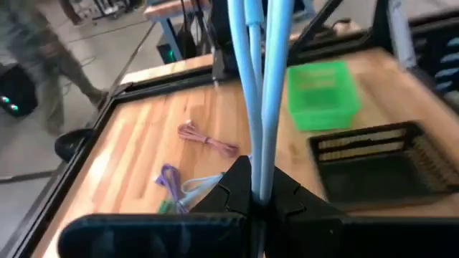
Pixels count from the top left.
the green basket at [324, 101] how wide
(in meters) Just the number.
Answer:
0.122
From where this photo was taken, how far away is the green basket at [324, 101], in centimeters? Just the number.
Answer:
49.2
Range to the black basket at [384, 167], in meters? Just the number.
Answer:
0.355
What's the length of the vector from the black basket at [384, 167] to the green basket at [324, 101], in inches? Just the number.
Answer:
7.3
